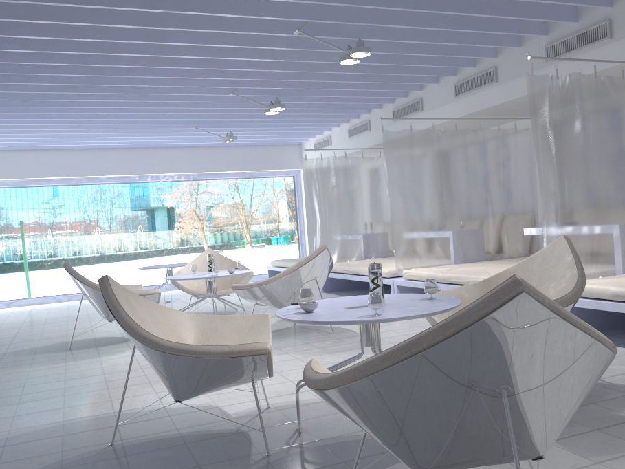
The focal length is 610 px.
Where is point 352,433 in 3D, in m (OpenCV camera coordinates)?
(0.17, 0.86, 2.62)

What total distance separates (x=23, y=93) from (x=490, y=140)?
16.5 ft

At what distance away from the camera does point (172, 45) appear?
527cm

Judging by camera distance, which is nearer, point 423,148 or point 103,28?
point 103,28

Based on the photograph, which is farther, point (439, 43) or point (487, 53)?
point (487, 53)

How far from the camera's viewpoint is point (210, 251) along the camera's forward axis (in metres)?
7.13

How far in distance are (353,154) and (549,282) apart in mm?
6549

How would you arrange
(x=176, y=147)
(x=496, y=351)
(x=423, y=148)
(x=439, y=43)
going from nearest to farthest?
(x=496, y=351) < (x=439, y=43) < (x=423, y=148) < (x=176, y=147)

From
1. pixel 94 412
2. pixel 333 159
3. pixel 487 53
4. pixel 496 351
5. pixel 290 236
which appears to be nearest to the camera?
pixel 496 351

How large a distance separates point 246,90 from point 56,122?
8.75ft

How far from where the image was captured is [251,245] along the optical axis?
1279 cm

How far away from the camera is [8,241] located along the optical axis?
438 inches

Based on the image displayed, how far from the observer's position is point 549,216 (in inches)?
171

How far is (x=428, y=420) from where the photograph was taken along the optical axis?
5.03 ft

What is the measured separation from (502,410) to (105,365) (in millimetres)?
3636

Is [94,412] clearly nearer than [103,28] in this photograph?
Yes

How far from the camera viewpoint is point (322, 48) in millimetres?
5397

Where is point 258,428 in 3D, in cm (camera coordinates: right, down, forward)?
(-25, 89, 278)

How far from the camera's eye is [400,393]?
150 cm

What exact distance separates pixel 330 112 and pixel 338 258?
6.64ft

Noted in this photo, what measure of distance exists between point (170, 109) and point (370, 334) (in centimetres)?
574

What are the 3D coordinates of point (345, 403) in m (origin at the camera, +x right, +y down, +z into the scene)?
(0.09, 0.45, 1.60)

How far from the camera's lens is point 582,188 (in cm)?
439
